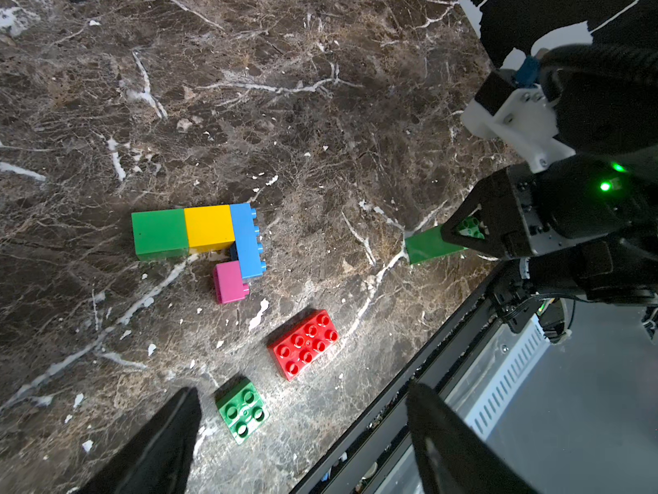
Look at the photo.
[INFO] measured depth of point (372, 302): 33 centimeters
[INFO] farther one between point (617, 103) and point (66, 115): Point (66, 115)
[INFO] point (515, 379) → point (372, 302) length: 24 centimeters
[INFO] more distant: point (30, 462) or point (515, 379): Point (515, 379)
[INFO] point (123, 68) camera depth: 25 centimeters
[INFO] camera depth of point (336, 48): 39 centimeters
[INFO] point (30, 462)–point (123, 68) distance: 31 centimeters
